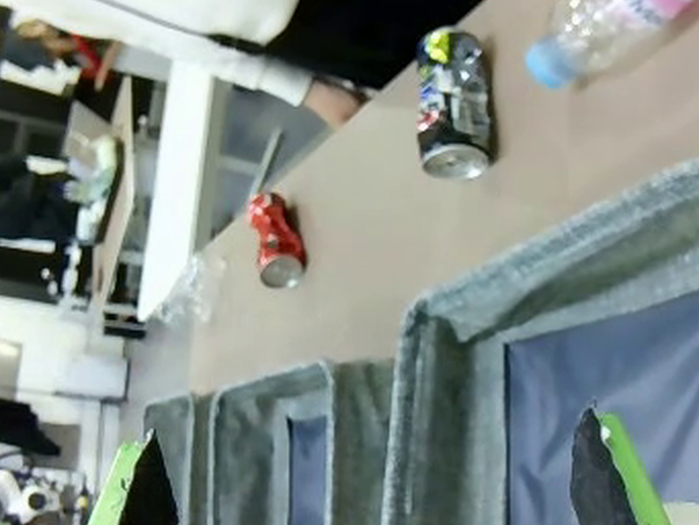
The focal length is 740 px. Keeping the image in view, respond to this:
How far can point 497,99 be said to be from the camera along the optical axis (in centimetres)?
56.7

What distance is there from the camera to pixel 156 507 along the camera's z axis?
13.3 cm

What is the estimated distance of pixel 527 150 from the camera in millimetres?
523

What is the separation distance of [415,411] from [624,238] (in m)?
0.198

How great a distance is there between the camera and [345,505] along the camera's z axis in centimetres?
55.0

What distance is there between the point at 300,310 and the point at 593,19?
0.523 meters

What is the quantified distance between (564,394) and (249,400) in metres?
0.449

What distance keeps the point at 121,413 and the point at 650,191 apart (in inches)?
218.78

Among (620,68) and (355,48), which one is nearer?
(620,68)

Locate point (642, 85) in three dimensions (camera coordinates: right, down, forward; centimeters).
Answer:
(18.0, -10.8, 42.8)

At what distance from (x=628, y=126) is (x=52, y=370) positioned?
17.590 ft

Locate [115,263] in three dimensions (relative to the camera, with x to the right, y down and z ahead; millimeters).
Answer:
(-837, 5, 2604)

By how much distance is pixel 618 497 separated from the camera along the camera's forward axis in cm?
11.4

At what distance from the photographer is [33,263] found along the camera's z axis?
508.7cm

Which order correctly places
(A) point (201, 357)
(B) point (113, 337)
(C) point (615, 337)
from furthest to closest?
(B) point (113, 337)
(A) point (201, 357)
(C) point (615, 337)

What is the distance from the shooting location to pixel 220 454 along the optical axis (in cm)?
79.1

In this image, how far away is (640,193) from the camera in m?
0.318

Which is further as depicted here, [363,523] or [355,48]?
[355,48]

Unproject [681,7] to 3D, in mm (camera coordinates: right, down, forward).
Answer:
(189, -145, 381)

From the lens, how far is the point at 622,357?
40.1 centimetres

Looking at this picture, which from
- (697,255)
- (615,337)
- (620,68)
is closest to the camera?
(697,255)

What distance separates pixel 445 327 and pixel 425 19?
1.502 feet

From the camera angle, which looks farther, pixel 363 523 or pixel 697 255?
pixel 363 523
